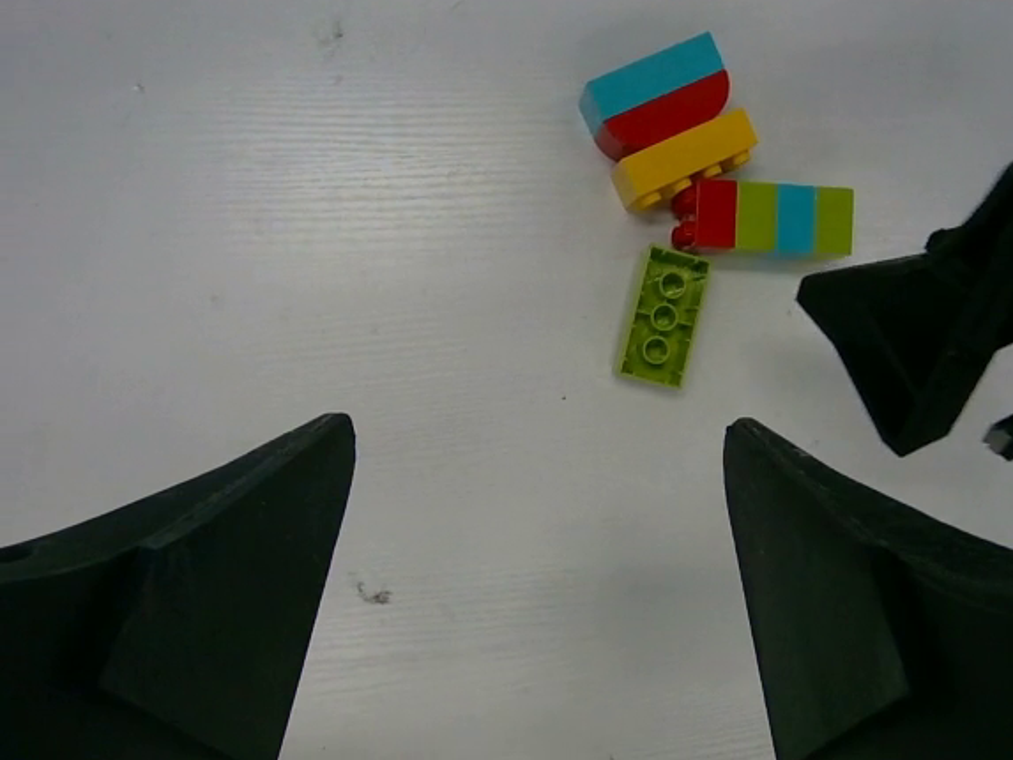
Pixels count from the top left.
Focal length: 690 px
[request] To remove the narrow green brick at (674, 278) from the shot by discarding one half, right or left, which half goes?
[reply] right
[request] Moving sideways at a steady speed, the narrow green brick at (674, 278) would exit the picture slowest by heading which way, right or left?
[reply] left
